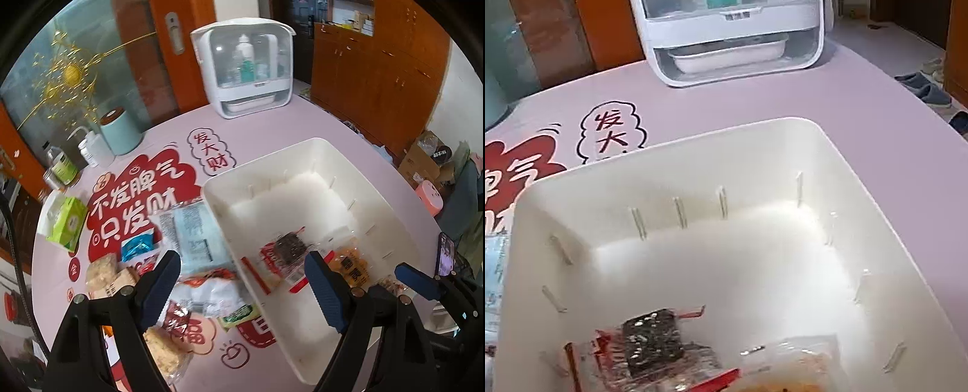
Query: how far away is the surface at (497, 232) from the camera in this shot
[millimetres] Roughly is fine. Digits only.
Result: 411
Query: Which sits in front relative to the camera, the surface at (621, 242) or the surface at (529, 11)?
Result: surface at (621, 242)
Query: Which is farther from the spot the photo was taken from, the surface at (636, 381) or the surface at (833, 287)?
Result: surface at (833, 287)
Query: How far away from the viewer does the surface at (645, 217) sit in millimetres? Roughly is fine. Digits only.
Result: 360
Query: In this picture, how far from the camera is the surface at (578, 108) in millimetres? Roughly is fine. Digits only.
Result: 602
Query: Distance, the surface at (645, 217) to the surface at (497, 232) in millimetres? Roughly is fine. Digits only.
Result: 184
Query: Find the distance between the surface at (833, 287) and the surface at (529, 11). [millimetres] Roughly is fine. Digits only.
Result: 668
